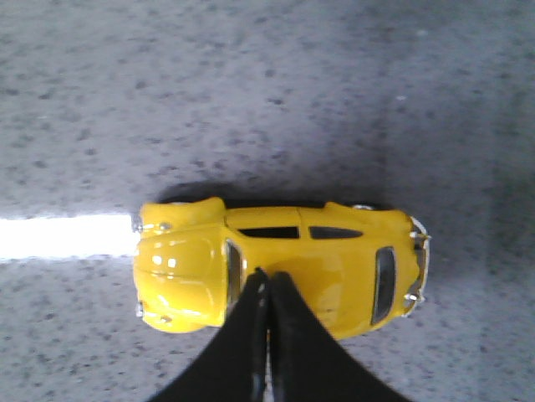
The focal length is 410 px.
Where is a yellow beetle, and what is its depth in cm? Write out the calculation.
Location: (355, 260)
Opposite edges: (134, 262), (426, 273)
Size in the image = √((426 − 134)² + (273 − 262)²) = 292 px
Physical size ≈ 10.1 cm
Distance from the camera = focal length × physical size ÷ size in the image = 410 × 10.1 ÷ 292 = 14.2 cm
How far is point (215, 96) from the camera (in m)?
0.15
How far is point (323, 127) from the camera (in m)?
0.16
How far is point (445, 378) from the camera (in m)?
0.18
